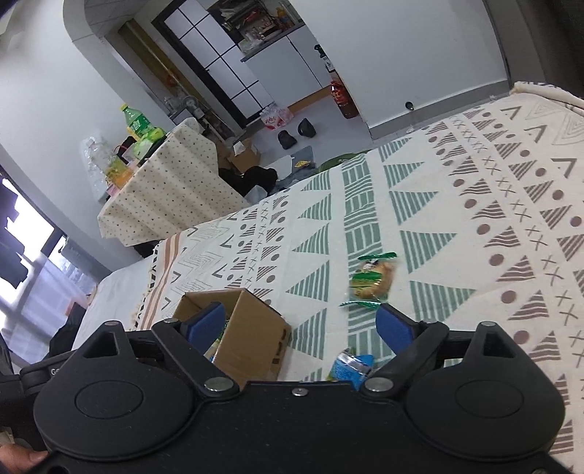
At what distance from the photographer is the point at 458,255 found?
0.277 m

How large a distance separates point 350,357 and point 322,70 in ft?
8.424

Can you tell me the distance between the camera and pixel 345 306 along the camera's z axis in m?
0.331

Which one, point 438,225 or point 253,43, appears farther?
point 253,43

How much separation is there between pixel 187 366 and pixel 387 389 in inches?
1.97

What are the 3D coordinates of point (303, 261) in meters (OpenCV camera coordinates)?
(0.006, 0.035, 0.432)

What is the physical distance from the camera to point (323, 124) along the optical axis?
1939 mm

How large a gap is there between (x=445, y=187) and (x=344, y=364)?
27.5 centimetres

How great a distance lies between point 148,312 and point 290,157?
1479 mm

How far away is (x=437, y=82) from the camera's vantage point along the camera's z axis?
44.18 inches

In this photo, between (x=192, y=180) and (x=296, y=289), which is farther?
(x=192, y=180)

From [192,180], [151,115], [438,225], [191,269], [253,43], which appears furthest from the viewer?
[253,43]

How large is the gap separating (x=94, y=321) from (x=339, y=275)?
3.742ft

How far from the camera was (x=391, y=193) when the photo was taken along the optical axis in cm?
40.3

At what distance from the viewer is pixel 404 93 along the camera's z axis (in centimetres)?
121.6

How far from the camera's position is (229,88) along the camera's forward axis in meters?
2.843

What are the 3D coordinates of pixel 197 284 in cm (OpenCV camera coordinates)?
(-23.5, 10.4, 58.4)

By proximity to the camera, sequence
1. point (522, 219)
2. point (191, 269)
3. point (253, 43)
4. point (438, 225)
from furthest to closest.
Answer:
point (253, 43), point (191, 269), point (438, 225), point (522, 219)

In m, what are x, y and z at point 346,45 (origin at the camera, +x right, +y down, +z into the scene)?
(0.222, -0.939, 1.060)

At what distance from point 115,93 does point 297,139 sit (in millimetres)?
1393

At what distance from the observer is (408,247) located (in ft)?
1.075

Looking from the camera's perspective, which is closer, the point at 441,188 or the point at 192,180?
the point at 441,188

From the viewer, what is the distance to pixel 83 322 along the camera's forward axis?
1.017 metres
